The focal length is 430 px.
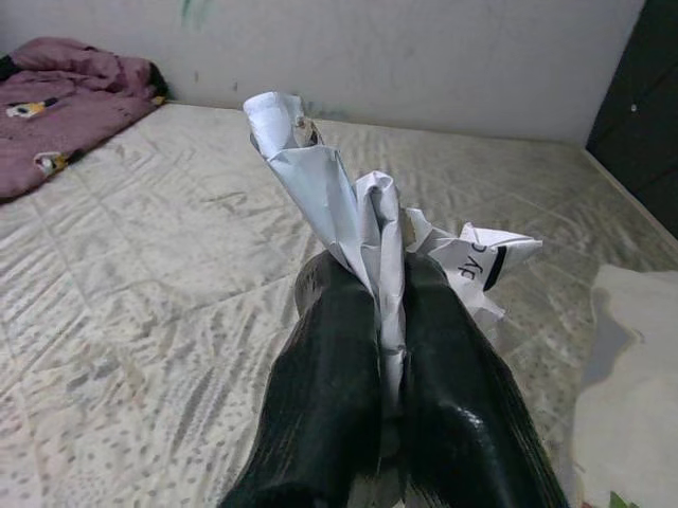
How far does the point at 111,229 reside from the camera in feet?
2.424

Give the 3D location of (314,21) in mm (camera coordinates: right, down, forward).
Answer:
(-63, -601, 1127)

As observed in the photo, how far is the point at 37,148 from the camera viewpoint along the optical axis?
2.991ft

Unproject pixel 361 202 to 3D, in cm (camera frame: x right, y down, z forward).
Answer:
(0.4, -0.9, 8.0)

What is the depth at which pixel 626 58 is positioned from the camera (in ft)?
3.396

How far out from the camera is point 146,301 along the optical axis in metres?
0.603

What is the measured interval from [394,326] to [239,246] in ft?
2.214

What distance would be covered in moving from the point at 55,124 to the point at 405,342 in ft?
3.954

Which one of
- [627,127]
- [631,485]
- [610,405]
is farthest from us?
[627,127]

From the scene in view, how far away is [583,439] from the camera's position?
1.246 ft

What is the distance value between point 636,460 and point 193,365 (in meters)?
0.444

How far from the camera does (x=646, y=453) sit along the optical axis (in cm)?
33.5

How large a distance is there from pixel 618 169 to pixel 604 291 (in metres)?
0.593

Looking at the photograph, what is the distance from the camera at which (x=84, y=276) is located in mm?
637

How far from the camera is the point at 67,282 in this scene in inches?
24.56

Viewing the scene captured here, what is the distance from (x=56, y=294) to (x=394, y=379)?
0.671m

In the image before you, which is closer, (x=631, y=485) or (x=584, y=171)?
(x=631, y=485)

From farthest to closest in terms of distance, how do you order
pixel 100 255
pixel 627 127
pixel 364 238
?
pixel 627 127 → pixel 100 255 → pixel 364 238

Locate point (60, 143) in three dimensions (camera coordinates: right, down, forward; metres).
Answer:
(-0.602, -0.235, 0.938)

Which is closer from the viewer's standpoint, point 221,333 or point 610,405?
point 610,405

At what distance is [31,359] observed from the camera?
51.4 centimetres

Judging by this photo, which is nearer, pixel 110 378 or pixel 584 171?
pixel 110 378

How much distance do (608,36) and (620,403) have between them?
1.005 metres
